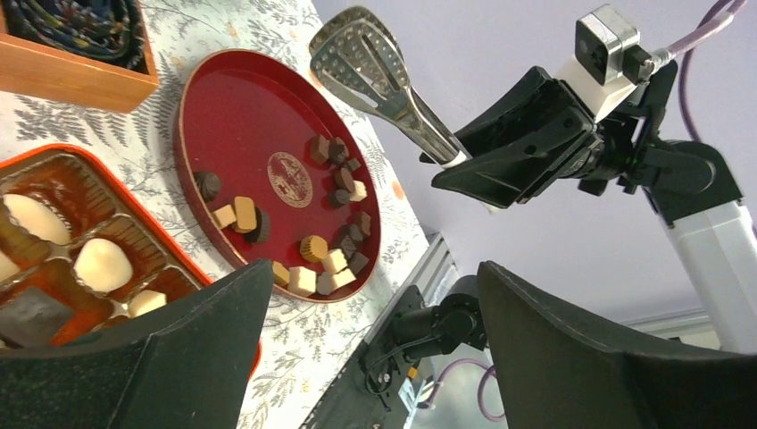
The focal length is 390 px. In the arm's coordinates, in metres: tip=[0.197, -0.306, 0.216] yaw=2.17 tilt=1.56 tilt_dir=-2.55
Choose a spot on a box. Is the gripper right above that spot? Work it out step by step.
Box: pixel (45, 71)
Where the gripper would land: (110, 365)
Offset right in the image ≈ -0.121 m
Offset up in the image ≈ 0.144 m
Image right, in the arm's axes = (cos(yaw), sin(yaw)) = (cos(2.17), sin(2.17)) = (-0.564, 0.826)
Image up, in the arm's axes = (-sin(yaw), cos(yaw)) = (-0.826, -0.564)
Move = offset right × image right + offset up × image up = -0.121 × (-0.564, 0.826) + 0.144 × (-0.826, -0.564) = (-0.051, -0.181) m
Goal = tip + move = (0.197, -0.306) + (-0.051, -0.181) = (0.146, -0.487) m
Length of the move = √((-0.051)² + (-0.181)²) = 0.188 m
Lined up (within 0.02 m)? 0.188 ≥ 0.02, so no
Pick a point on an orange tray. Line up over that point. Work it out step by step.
Orange tray: pixel (48, 174)
Where the gripper would land: (110, 365)
Offset right in the image ≈ -0.088 m
Offset up in the image ≈ 0.077 m
Image right, in the arm's axes = (cos(yaw), sin(yaw)) = (cos(2.17), sin(2.17)) = (-0.564, 0.826)
Image up, in the arm's axes = (-sin(yaw), cos(yaw)) = (-0.826, -0.564)
Move = offset right × image right + offset up × image up = -0.088 × (-0.564, 0.826) + 0.077 × (-0.826, -0.564) = (-0.014, -0.116) m
Goal = tip + move = (0.197, -0.306) + (-0.014, -0.116) = (0.183, -0.422) m
Length of the move = √((-0.014)² + (-0.116)²) = 0.117 m
Lined up already (within 0.02 m)? 0.117 ≥ 0.02, so no
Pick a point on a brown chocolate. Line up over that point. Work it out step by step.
Brown chocolate: pixel (206, 179)
Where the gripper would land: (110, 365)
Offset right in the image ≈ 0.002 m
Offset up in the image ≈ 0.154 m
Image right, in the arm's axes = (cos(yaw), sin(yaw)) = (cos(2.17), sin(2.17)) = (-0.564, 0.826)
Image up, in the arm's axes = (-sin(yaw), cos(yaw)) = (-0.826, -0.564)
Move = offset right × image right + offset up × image up = 0.002 × (-0.564, 0.826) + 0.154 × (-0.826, -0.564) = (-0.128, -0.085) m
Goal = tip + move = (0.197, -0.306) + (-0.128, -0.085) = (0.069, -0.391) m
Length of the move = √((-0.128)² + (-0.085)²) = 0.154 m
Lined up already (within 0.02 m)? 0.154 ≥ 0.02, so no
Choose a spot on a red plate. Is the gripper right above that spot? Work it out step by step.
Red plate: pixel (253, 111)
Where the gripper would land: (110, 365)
Offset right in the image ≈ 0.028 m
Offset up in the image ≈ 0.292 m
Image right, in the arm's axes = (cos(yaw), sin(yaw)) = (cos(2.17), sin(2.17)) = (-0.564, 0.826)
Image up, in the arm's axes = (-sin(yaw), cos(yaw)) = (-0.826, -0.564)
Move = offset right × image right + offset up × image up = 0.028 × (-0.564, 0.826) + 0.292 × (-0.826, -0.564) = (-0.257, -0.142) m
Goal = tip + move = (0.197, -0.306) + (-0.257, -0.142) = (-0.060, -0.448) m
Length of the move = √((-0.257)² + (-0.142)²) = 0.294 m
Lined up (within 0.02 m)? 0.294 ≥ 0.02, so no
